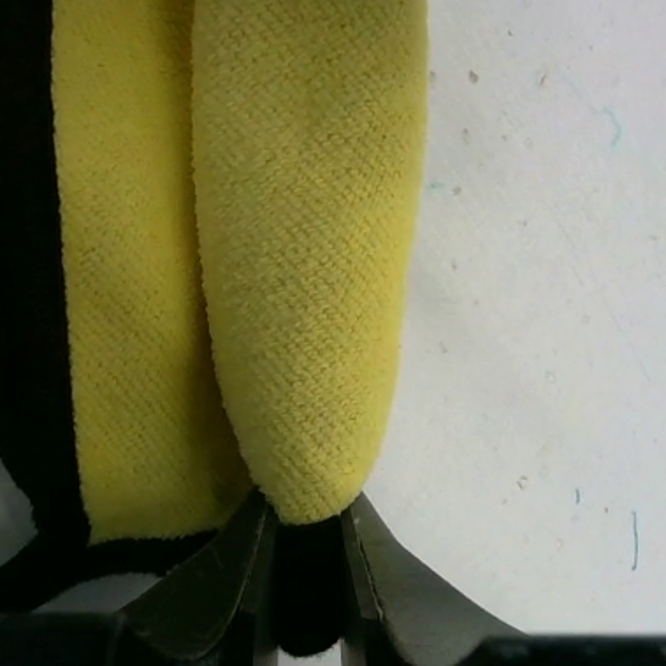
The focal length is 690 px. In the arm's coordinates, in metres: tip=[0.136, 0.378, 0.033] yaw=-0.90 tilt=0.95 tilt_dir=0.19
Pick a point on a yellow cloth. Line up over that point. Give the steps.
Yellow cloth: pixel (292, 141)
Going straight down, the gripper lands at: (258, 488)
Error right in the picture ≈ -0.019 m (measured in the arm's xy plane; from this camera angle, the point appears right of the landing spot)
Error up in the picture ≈ 0.066 m
Picture right, in the arm's axes = (cos(yaw), sin(yaw)) = (cos(-0.90), sin(-0.90)) = (0.622, -0.783)
Picture up, in the arm's axes = (-sin(yaw), cos(yaw)) = (0.783, 0.622)
Move = error right × picture right + error up × picture up = -0.019 × (0.622, -0.783) + 0.066 × (0.783, 0.622) = (0.040, 0.056) m
New position = tip + move = (0.136, 0.378) + (0.040, 0.056) = (0.176, 0.434) m
Distance to move = √(0.040² + 0.056²) = 0.069 m
Lined up before moving (within 0.02 m)? 0.069 ≥ 0.02, so no
